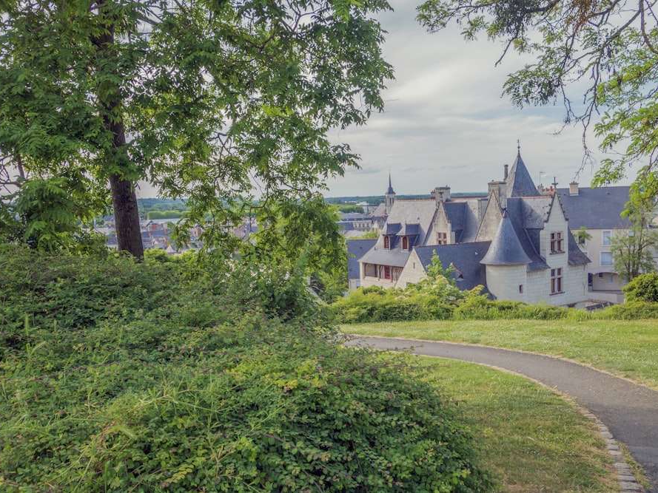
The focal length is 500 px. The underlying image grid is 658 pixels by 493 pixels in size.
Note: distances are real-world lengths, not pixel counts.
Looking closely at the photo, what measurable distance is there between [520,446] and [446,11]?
7436mm

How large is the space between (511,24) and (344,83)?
354 centimetres

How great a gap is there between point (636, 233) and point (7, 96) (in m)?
46.3

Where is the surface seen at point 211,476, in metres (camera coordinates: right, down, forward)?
(-0.60, 1.17, 2.54)

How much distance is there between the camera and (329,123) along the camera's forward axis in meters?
7.66

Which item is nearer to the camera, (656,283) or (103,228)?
(103,228)

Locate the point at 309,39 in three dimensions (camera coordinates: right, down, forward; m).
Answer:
(-0.30, -3.22, 7.76)

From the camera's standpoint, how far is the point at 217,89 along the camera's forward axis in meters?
8.59

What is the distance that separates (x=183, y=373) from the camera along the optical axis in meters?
3.28

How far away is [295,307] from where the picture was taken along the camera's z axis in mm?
5891

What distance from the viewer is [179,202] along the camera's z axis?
10.4m

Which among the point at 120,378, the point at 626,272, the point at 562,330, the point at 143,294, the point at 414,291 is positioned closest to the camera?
the point at 120,378

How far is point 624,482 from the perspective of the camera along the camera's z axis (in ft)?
16.7

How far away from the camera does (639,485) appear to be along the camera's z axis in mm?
5086

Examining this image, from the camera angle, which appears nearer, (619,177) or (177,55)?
(177,55)

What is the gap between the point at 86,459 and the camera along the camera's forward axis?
8.63ft

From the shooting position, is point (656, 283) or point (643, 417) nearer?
point (643, 417)

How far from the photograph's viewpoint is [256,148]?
7.44m

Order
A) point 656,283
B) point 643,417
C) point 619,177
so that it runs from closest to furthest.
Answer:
1. point 643,417
2. point 619,177
3. point 656,283

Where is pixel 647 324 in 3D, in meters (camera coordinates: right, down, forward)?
(8.75, 2.16, 13.83)

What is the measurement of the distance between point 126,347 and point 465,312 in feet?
49.6

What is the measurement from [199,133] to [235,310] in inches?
164

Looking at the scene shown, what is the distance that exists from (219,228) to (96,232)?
7.36 feet
